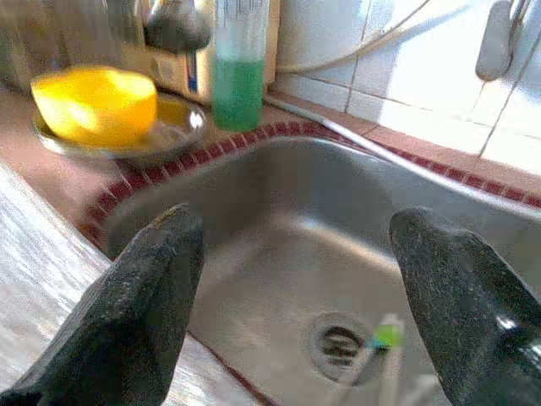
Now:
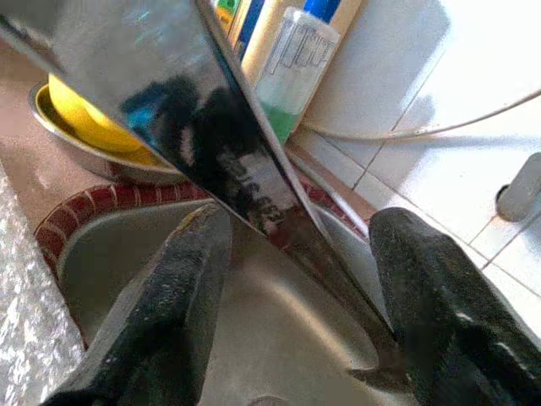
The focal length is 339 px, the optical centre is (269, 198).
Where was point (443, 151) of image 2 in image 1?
[415, 40]
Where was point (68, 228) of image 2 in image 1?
[101, 220]
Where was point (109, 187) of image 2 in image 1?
[121, 179]
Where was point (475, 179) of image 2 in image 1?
[453, 55]
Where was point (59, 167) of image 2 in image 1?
[76, 177]
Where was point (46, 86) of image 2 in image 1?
[39, 114]
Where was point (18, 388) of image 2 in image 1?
hidden
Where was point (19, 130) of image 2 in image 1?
[34, 161]
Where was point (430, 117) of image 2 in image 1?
[392, 11]
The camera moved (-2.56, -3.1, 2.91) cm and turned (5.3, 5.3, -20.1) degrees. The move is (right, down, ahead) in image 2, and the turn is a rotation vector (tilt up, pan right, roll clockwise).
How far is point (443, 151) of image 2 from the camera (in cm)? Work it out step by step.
In image 1: (415, 40)
Lens distortion: small
With the camera's turn undone = (415, 40) rotated by (-5.3, -5.3, 20.1) degrees = (412, 131)
Parallax in x = 412 - 443 = -31 px
Pixels from centre = 412 - 269 = 143 px
Depth = (focal length · move right - pixels from centre · move ahead) / parallax = (339 · (-2.56) - 143 · 2.91) / (-31) = (-867.84 - 416.13) / (-31) = -1283.97 / (-31) = 41.4 cm
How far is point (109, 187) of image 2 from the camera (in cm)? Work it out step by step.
In image 1: (121, 179)
Lens distortion: small
With the camera's turn undone = (121, 179) rotated by (-5.3, -5.3, 20.1) degrees = (95, 152)
Parallax in y = 152 - 187 = -35 px
Pixels from centre = 152 - 198 = -46 px
Depth = (focal length · move down - pixels from centre · move ahead) / parallax = (339 · (-3.1) - (-46) · 2.91) / (-35) = (-1050.9 - (-133.86)) / (-35) = -917.04 / (-35) = 26.2 cm
